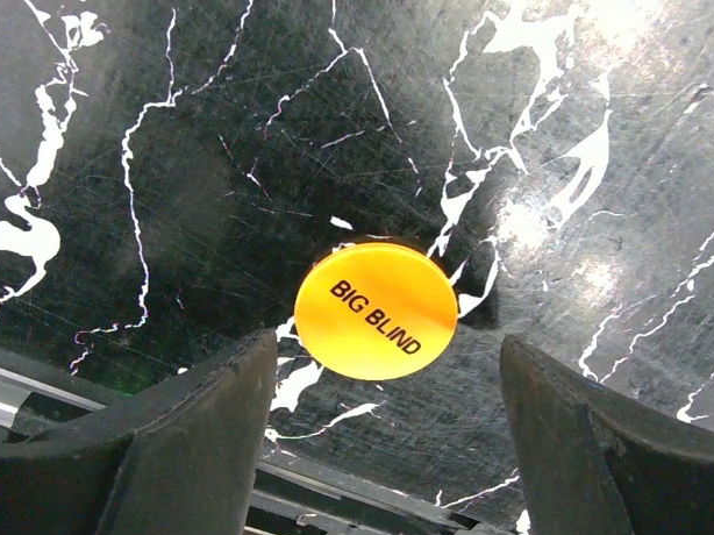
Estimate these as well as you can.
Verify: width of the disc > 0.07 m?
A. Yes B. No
B. No
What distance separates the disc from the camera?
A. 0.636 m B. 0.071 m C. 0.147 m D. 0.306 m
C. 0.147 m
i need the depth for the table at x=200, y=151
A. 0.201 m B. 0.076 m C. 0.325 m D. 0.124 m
D. 0.124 m
